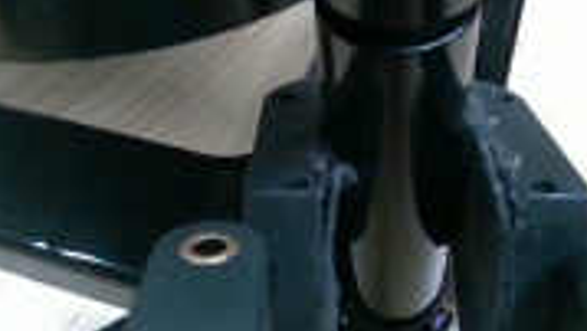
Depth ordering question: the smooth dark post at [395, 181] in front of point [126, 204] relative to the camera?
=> Yes.
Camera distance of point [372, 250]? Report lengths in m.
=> About 0.091 m.
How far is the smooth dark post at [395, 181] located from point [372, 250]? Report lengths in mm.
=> About 12 mm.
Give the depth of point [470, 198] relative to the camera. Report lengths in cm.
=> About 8.5 cm.
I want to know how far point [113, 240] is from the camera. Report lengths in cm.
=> About 11.4 cm.
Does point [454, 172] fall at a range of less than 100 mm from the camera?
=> Yes.
